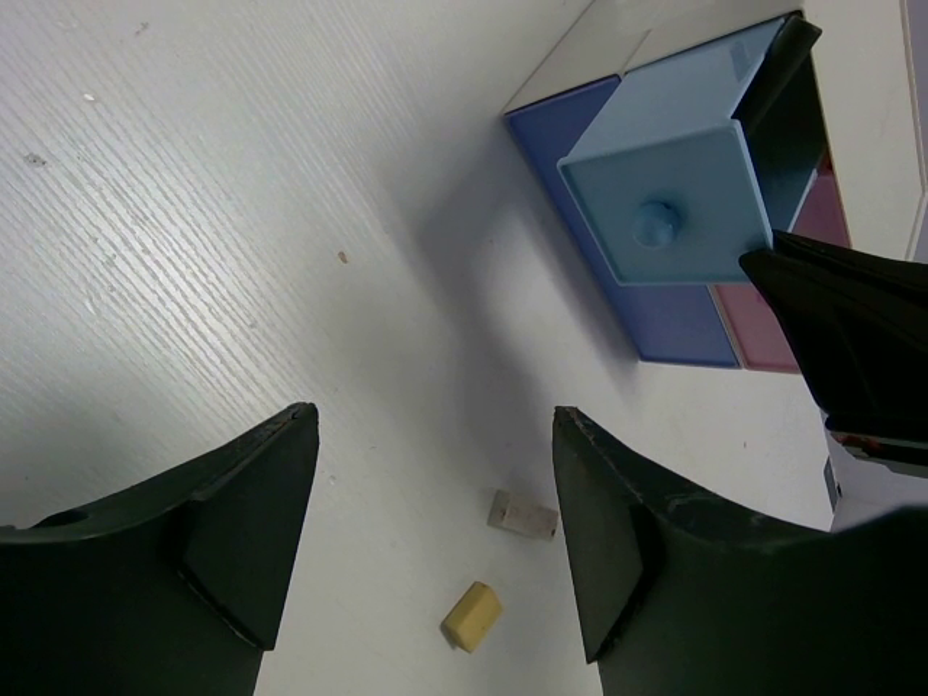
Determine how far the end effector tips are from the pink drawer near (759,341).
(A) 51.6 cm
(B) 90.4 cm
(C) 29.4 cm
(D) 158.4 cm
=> C
